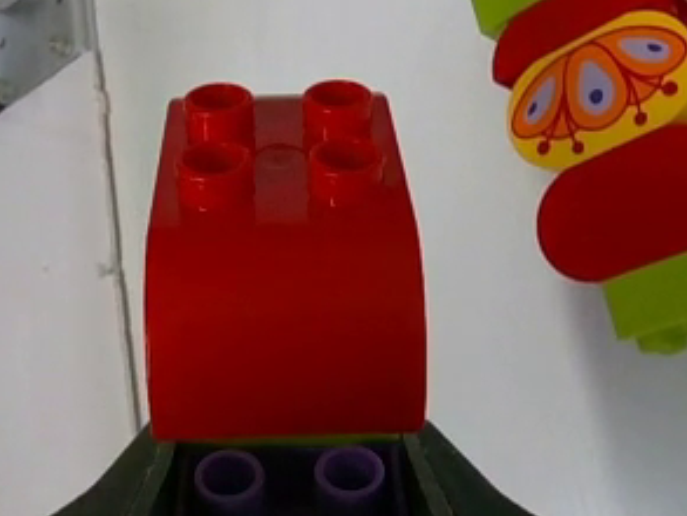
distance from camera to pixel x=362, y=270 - 0.11 metres
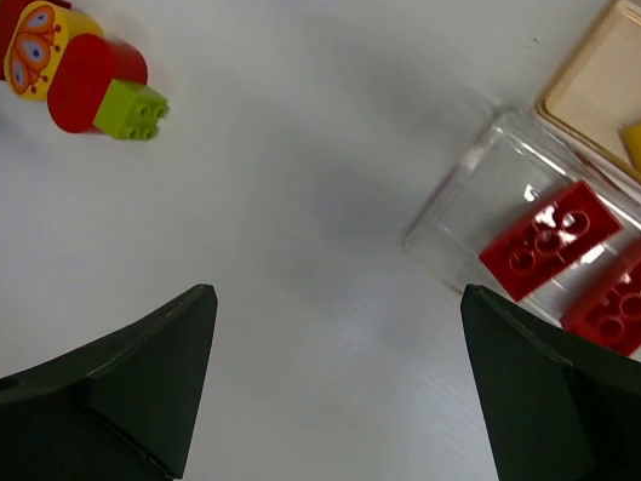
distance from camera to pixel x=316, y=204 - 0.29 metres
